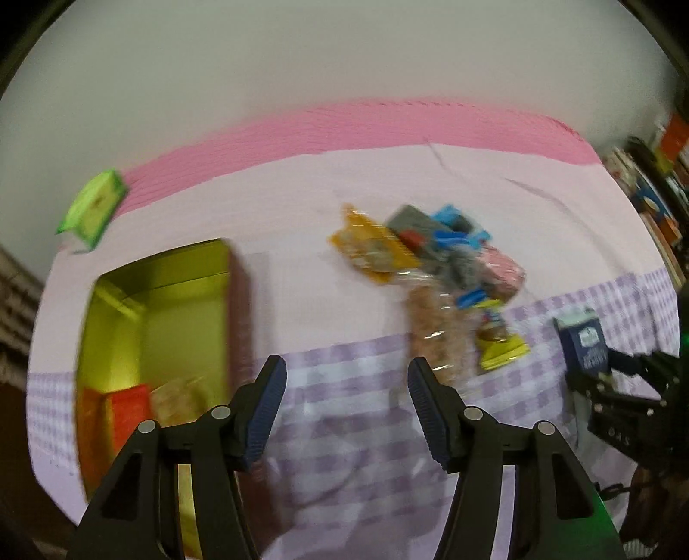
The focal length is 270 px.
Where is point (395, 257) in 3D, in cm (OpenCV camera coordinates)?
(3.8, -2.5, 19.7)

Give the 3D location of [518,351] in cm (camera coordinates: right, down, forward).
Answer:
(13.4, 4.7, 16.9)

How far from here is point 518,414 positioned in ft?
0.527

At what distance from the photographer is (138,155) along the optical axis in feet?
1.136

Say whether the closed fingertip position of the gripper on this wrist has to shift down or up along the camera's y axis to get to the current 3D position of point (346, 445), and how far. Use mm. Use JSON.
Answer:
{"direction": "down", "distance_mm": 74}

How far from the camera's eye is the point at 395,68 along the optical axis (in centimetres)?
32.8

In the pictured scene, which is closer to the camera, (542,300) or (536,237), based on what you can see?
(542,300)

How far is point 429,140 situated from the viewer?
0.326 meters

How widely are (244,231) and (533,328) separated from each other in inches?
11.69

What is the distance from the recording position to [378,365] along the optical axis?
0.190m

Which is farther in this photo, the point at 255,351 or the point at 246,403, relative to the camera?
the point at 255,351

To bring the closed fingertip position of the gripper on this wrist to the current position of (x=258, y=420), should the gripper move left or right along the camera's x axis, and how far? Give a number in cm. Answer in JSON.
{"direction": "left", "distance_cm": 2.8}

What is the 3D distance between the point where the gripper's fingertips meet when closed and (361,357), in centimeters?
6.6

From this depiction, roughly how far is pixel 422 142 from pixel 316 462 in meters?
0.393

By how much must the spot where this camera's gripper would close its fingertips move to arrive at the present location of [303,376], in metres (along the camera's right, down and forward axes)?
(-0.031, 0.029, 0.059)

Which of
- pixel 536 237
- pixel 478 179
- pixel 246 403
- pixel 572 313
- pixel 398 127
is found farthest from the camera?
pixel 398 127

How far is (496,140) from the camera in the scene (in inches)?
13.16

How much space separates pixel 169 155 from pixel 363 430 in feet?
1.724

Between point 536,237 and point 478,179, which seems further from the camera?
point 478,179

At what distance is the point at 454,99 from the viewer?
382 millimetres

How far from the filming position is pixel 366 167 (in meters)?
0.296

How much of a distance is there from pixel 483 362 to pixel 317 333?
0.427 feet

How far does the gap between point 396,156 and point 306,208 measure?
14.3 cm

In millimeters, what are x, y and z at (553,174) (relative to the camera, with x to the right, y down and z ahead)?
(328, -182, 289)

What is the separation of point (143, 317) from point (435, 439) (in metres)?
0.277

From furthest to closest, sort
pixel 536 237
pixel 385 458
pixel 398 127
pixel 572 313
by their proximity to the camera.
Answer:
pixel 398 127 > pixel 536 237 > pixel 572 313 > pixel 385 458

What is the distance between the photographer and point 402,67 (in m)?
0.325
